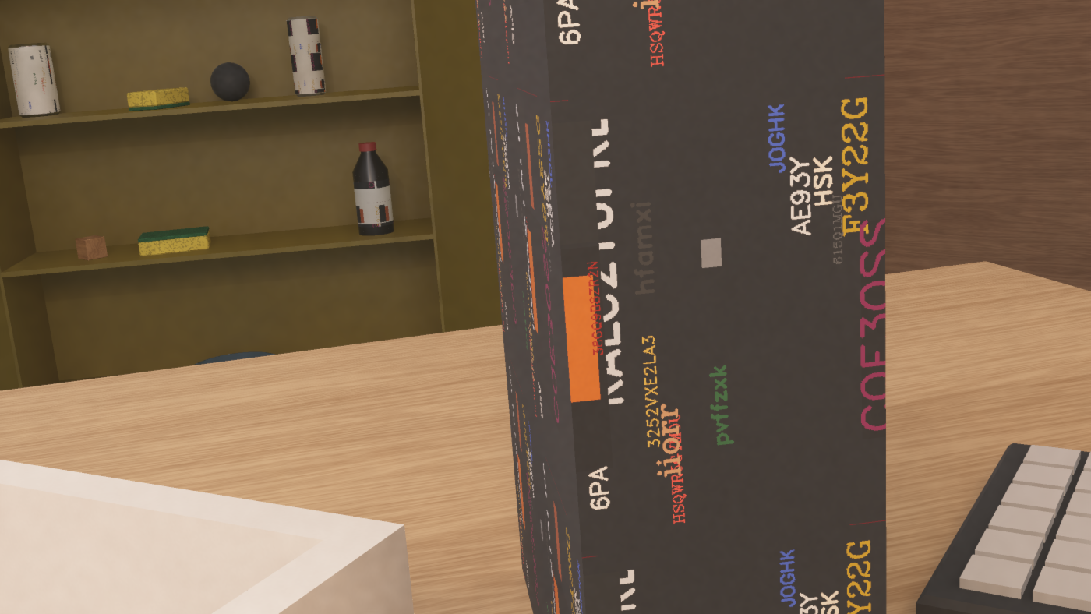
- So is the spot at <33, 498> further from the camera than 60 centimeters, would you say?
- No
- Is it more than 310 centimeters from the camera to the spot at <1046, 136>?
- No
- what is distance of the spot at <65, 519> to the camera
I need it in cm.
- ~27.5 centimeters
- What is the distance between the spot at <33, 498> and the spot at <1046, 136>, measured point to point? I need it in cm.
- ~238.9 centimeters
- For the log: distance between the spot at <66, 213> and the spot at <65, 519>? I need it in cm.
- ~199.4 centimeters
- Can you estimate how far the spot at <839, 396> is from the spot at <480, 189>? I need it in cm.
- ~163.2 centimeters
